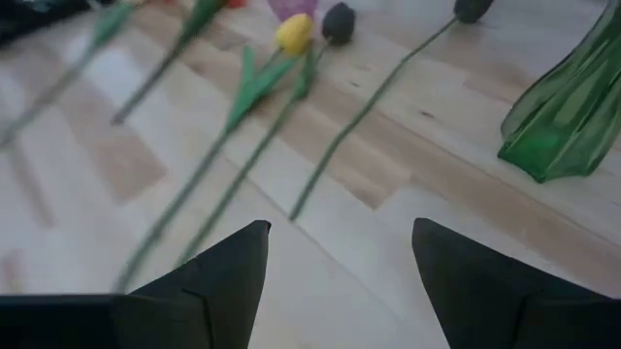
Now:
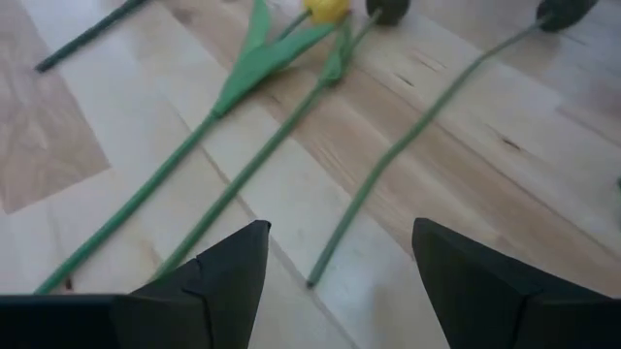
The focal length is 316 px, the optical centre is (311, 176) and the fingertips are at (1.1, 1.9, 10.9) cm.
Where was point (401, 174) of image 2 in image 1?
[349, 147]
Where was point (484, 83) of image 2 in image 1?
[410, 75]
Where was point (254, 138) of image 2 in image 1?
[252, 140]
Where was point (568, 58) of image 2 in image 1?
[480, 42]
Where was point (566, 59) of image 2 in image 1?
[479, 43]
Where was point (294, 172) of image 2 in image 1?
[279, 157]
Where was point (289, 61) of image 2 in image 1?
[271, 86]
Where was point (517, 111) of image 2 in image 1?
[433, 91]
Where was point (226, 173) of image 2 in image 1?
[238, 165]
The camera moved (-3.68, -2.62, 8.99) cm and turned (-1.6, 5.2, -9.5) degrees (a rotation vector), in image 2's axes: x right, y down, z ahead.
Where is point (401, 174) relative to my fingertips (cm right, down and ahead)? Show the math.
Same point in image 1: (349, 147)
Lens distortion: small
With the camera's turn undone = (349, 147) rotated by (1.6, -5.2, 9.5) degrees = (325, 143)
Shift in x = 325 - 401 = -76 px
Pixels from centre = 325 - 311 = 14 px
Depth = (focal length * move right - pixels from centre * move ahead) / shift = (316 * (-3.68) - 14 * 8.99) / (-76) = (-1162.88 - 125.86) / (-76) = -1288.74 / (-76) = 17.0 cm
Right of the camera = (x - centre x) * depth / focal length = (401 - 311) * 17.0 / 316 = 4.8 cm
Down from the camera = (y - centre y) * depth / focal length = (174 - 176) * 17.0 / 316 = -0.1 cm
Offset = (right, down, depth) - fingertips = (4.8, -0.1, 17.0) - (1.1, 1.9, 10.9) = (3.7, -2.0, 6.1) cm
Between the fingers? no
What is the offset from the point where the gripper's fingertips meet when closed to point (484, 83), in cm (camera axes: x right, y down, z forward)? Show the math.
Same point in image 1: (410, 75)
Lens distortion: small
With the camera's turn undone = (410, 75) rotated by (1.6, -5.2, 9.5) degrees = (396, 83)
Shift in x = 396 - 484 = -88 px
Pixels from centre = 396 - 311 = 85 px
Depth = (focal length * move right - pixels from centre * move ahead) / shift = (316 * (-3.68) - 85 * 8.99) / (-88) = (-1162.88 - 764.15) / (-88) = -1927.03 / (-88) = 21.9 cm
Right of the camera: about 12.2 cm
Down from the camera: about -6.4 cm
Offset = (right, down, depth) - fingertips = (12.2, -6.4, 21.9) - (1.1, 1.9, 10.9) = (11.1, -8.3, 11.0) cm
Between the fingers? no
